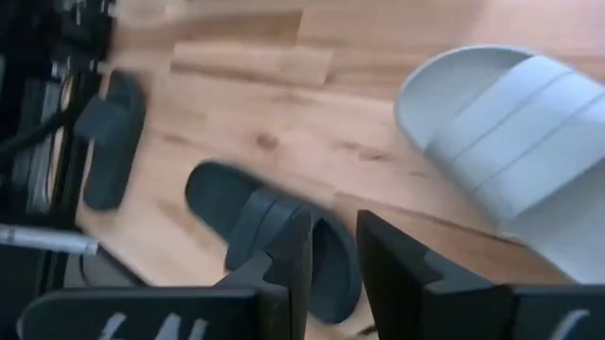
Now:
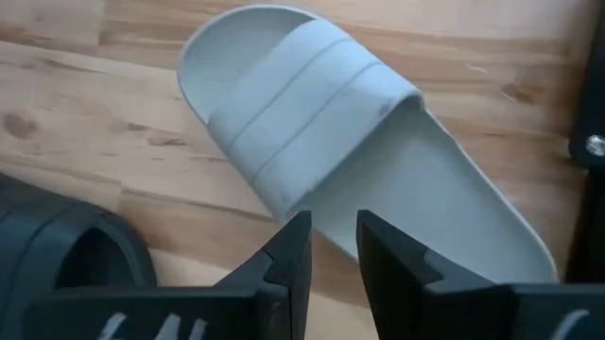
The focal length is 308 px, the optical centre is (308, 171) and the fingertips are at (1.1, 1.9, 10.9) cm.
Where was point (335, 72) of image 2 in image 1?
[561, 102]
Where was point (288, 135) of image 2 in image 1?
[512, 157]
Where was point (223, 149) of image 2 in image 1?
[442, 166]
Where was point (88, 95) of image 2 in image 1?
[316, 121]
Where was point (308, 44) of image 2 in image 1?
[531, 79]
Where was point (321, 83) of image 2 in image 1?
[548, 112]
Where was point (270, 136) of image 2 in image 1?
[493, 157]
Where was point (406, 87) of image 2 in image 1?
out of view
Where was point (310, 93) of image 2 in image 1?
[534, 121]
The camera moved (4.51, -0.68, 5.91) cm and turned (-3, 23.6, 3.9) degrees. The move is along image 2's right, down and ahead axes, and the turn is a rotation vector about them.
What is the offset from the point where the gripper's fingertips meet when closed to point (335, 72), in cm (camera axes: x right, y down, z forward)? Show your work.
Match in image 1: (561, 102)
Lens distortion: small
With the camera's turn undone = (561, 102) rotated by (3, -23.6, -3.9) degrees = (393, 90)
Parallax in x = 393 - 335 = 58 px
Pixels from centre = 393 - 308 = 85 px
Depth = (focal length * move right - pixels from centre * move ahead) / parallax = (308 * 4.51 - 85 * 5.91) / 58 = (1389.08 - 502.35) / 58 = 886.73 / 58 = 15.3 cm
Right of the camera = (x - centre x) * depth / focal length = (335 - 308) * 15.3 / 308 = 1.3 cm
Down from the camera = (y - centre y) * depth / focal length = (72 - 171) * 15.3 / 308 = -4.9 cm
From the fingertips = (right, down, depth) - fingertips = (1.3, -4.9, 15.3) - (1.1, 1.9, 10.9) = (0.2, -6.8, 4.4) cm
Is that point where the fingertips would close? no
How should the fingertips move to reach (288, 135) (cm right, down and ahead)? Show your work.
Match in image 1: (512, 157)
Lens distortion: small
With the camera's turn undone = (512, 157) rotated by (3, -23.6, -3.9) degrees = (361, 136)
Parallax in x = 361 - 288 = 73 px
Pixels from centre = 361 - 308 = 53 px
Depth = (focal length * move right - pixels from centre * move ahead) / parallax = (308 * 4.51 - 53 * 5.91) / 73 = (1389.08 - 313.23) / 73 = 1075.85 / 73 = 14.7 cm
Right of the camera = (x - centre x) * depth / focal length = (288 - 308) * 14.7 / 308 = -1.0 cm
Down from the camera = (y - centre y) * depth / focal length = (135 - 171) * 14.7 / 308 = -1.7 cm
From the fingertips = (right, down, depth) - fingertips = (-1.0, -1.7, 14.7) - (1.1, 1.9, 10.9) = (-2.1, -3.6, 3.8) cm
Is that point where the fingertips would close? no
